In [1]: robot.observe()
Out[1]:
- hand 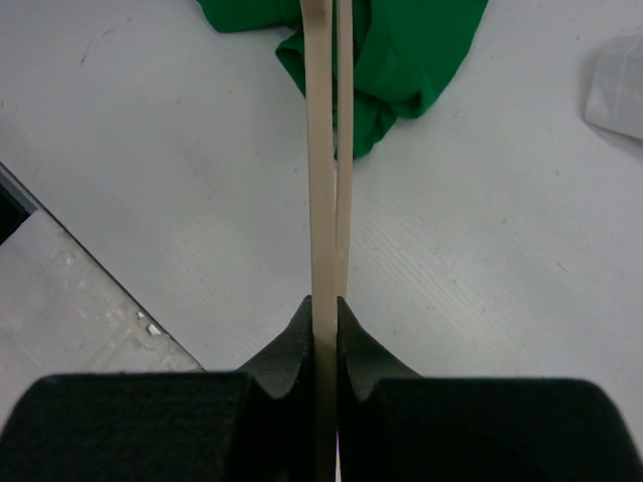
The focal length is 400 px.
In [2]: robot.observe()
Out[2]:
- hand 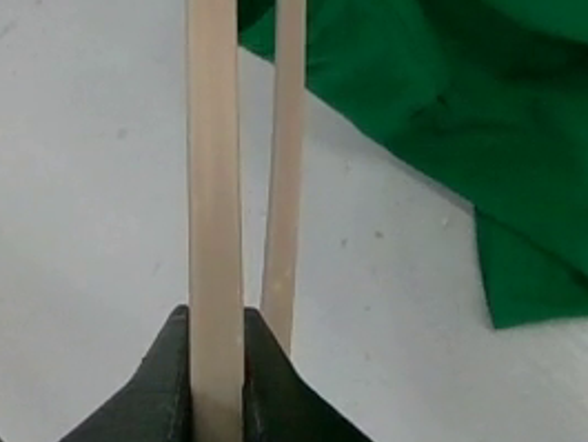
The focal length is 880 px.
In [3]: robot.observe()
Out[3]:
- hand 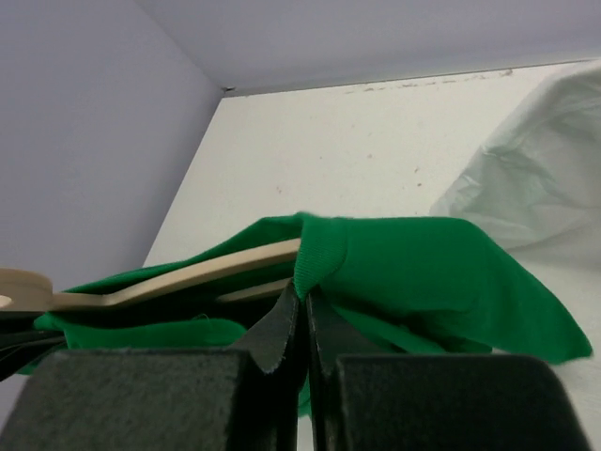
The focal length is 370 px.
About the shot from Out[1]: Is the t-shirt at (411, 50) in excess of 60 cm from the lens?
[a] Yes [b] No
[b]

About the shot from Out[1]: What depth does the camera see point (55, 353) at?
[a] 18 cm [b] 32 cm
[b]

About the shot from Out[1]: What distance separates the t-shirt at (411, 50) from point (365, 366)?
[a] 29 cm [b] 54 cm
[a]

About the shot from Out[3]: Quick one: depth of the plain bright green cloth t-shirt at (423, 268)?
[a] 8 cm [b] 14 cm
[b]

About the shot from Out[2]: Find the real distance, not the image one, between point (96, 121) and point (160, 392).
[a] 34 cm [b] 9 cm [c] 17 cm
[a]

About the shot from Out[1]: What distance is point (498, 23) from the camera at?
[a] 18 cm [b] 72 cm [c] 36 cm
[c]

